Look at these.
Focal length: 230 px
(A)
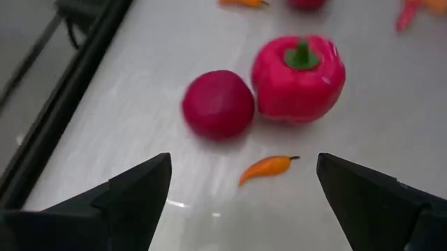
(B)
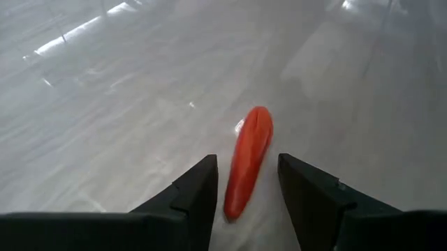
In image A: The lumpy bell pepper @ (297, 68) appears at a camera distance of 6.6 in.
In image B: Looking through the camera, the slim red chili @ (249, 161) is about 4.2 in away.
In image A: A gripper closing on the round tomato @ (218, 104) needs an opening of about 2.3 in.
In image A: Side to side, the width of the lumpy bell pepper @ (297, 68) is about 2.9 in.
